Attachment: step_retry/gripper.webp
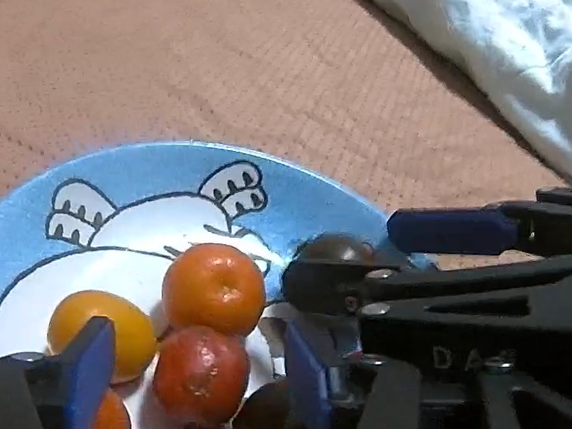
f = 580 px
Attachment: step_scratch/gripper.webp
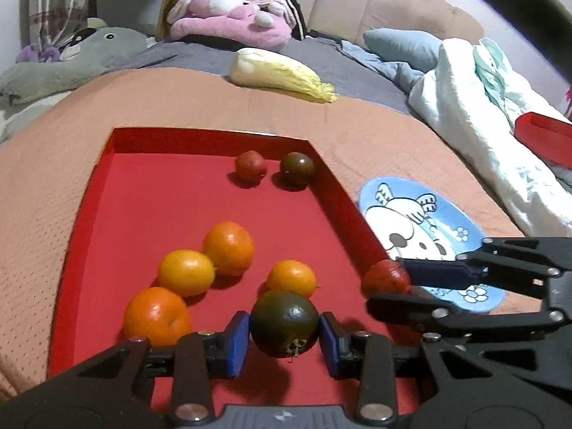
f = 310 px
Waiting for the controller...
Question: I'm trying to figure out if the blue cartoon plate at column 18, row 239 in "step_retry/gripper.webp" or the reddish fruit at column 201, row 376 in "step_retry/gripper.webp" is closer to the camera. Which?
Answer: The reddish fruit.

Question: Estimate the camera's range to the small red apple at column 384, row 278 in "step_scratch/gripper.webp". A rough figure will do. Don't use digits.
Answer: Eighteen centimetres.

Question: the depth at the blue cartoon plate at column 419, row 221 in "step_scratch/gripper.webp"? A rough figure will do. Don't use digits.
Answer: Thirty-seven centimetres.

